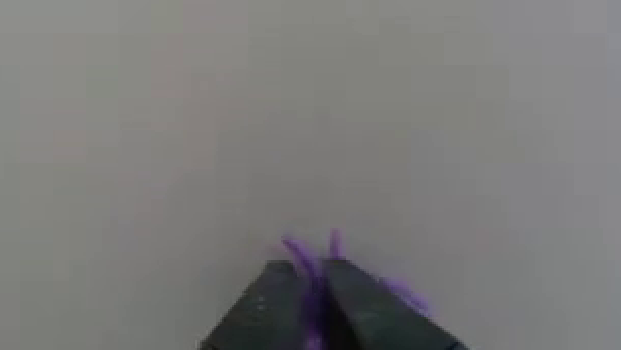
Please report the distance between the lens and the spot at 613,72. ~11.8 centimeters
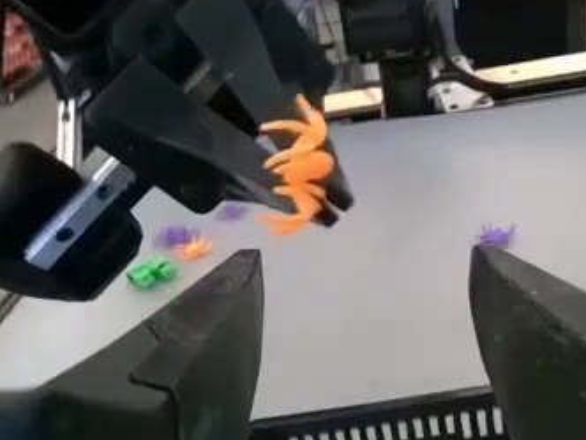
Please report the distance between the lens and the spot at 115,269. ~21.0 centimeters
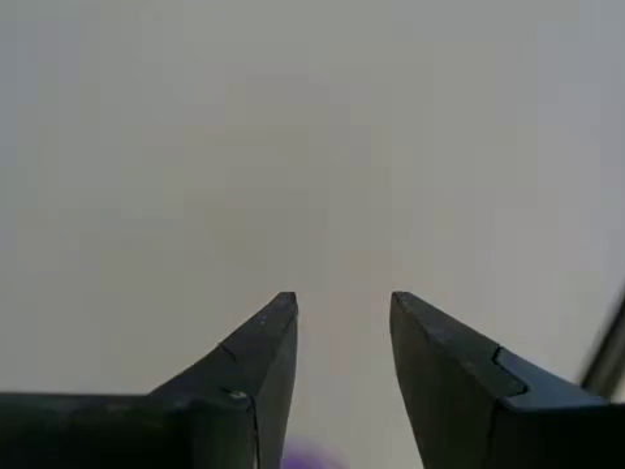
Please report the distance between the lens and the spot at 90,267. ~15.8 centimeters
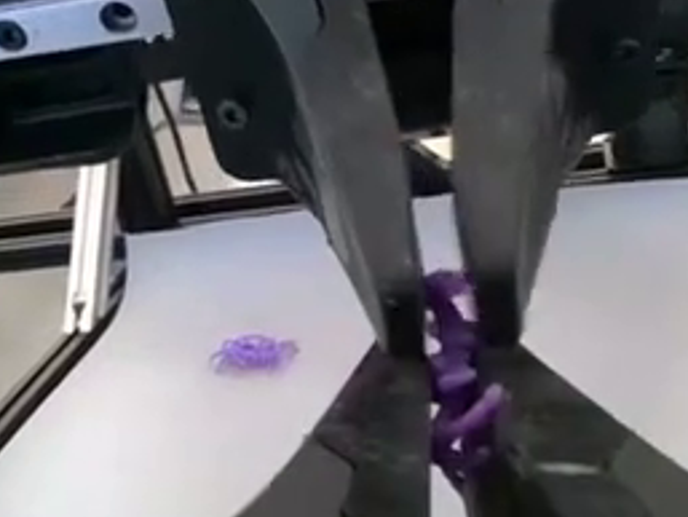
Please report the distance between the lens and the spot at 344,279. ~53.3 centimeters
